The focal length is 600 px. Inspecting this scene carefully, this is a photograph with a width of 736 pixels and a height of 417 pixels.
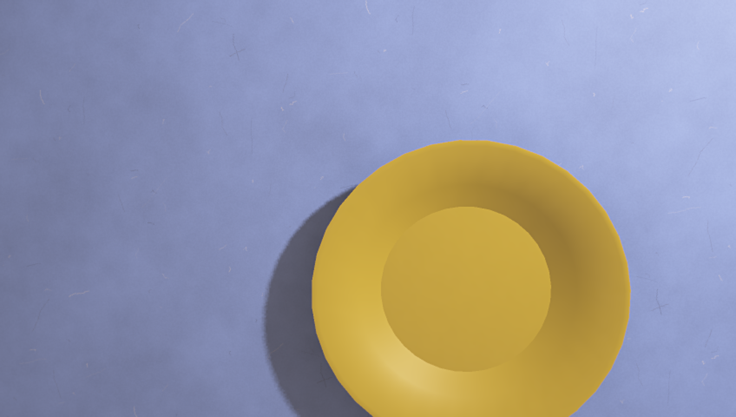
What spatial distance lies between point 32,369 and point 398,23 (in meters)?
0.30

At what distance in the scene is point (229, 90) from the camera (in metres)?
0.34

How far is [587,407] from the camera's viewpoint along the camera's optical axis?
1.123ft

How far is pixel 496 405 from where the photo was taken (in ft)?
1.09

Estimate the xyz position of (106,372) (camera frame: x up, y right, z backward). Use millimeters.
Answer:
(-98, -156, -361)

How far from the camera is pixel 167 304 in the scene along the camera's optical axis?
0.35 metres

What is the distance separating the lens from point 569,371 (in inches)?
12.80

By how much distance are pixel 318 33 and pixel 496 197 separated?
5.17 inches

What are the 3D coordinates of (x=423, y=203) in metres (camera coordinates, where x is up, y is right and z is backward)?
(0.003, 0.030, -0.329)

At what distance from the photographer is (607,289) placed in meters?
0.32

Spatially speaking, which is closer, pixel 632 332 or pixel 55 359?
pixel 632 332

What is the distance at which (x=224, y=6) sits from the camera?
33.3 centimetres

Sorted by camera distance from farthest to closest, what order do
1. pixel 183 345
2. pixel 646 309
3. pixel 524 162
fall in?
pixel 183 345 > pixel 646 309 > pixel 524 162

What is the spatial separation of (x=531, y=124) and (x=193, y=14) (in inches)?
7.69

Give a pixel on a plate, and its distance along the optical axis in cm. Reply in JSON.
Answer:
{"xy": [470, 287], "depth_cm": 33.6}

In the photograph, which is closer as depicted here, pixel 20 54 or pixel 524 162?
pixel 524 162

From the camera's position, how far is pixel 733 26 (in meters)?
0.32

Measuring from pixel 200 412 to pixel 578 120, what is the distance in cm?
27.3
